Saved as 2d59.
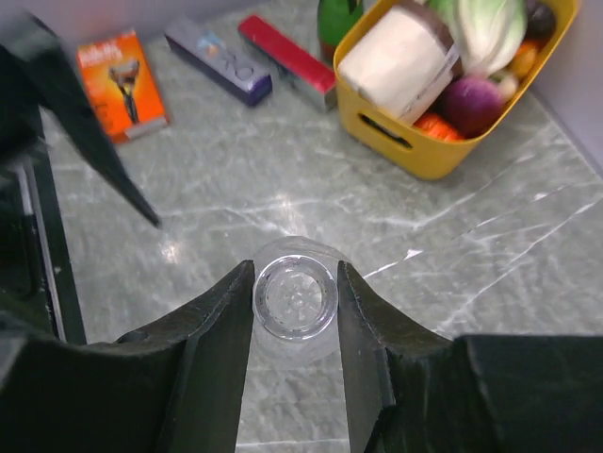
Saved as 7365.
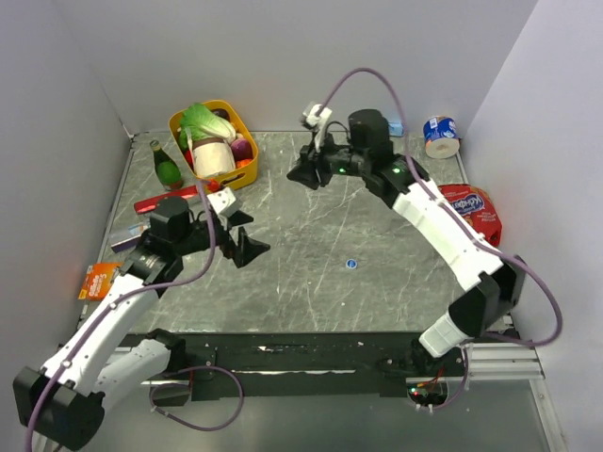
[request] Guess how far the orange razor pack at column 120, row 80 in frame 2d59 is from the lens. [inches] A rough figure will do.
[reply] Around 22 inches.
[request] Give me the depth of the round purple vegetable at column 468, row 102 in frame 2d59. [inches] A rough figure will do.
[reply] Around 17 inches.
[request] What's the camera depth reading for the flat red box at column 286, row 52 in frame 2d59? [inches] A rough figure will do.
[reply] Around 21 inches.
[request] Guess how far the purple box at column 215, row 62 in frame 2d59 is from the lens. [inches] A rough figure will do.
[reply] Around 22 inches.
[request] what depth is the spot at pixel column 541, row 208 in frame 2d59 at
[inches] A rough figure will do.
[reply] Around 19 inches.
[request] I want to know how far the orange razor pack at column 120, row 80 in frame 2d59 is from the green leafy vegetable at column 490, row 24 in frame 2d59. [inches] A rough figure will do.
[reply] Around 20 inches.
